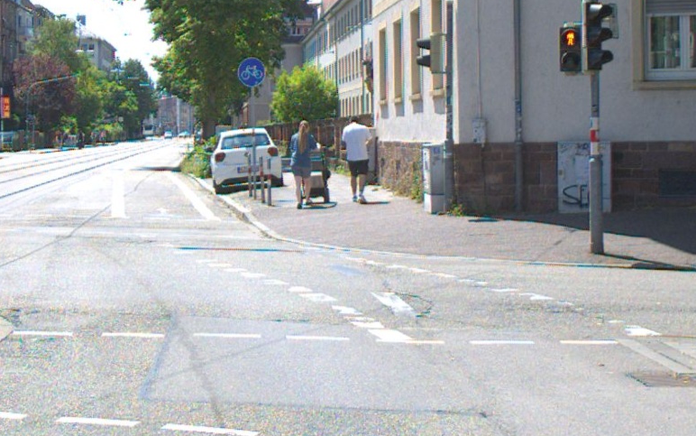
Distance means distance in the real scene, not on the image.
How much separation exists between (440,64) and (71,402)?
723 inches

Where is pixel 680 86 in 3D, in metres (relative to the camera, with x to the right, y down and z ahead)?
(5.04, -1.92, 22.62)

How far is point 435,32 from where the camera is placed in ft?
77.0

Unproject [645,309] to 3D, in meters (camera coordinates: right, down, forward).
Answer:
(2.55, 0.74, 12.85)

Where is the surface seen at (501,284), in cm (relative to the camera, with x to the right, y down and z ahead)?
(153, 63, 1483)

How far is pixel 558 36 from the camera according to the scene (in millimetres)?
23123

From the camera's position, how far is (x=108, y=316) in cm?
1177

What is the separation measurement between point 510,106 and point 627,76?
1851mm

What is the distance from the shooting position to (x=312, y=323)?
38.9 ft

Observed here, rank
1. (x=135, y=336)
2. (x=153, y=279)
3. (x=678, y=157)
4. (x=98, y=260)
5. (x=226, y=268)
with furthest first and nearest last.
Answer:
1. (x=678, y=157)
2. (x=98, y=260)
3. (x=226, y=268)
4. (x=153, y=279)
5. (x=135, y=336)

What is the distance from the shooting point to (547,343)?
11.2 metres

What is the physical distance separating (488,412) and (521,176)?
14893mm

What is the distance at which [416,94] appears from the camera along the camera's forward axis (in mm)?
28236

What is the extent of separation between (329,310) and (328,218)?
1240cm

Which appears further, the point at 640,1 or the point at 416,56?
the point at 416,56

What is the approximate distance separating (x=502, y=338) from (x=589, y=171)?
1184 cm

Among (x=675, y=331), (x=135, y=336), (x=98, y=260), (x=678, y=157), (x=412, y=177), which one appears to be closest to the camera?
(x=135, y=336)

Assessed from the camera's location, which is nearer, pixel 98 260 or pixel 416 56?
pixel 98 260

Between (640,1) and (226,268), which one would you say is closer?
(226,268)

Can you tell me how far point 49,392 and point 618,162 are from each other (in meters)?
15.6

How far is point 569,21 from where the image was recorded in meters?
23.0

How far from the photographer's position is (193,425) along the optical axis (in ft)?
25.3

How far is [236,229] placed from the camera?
24.2 meters
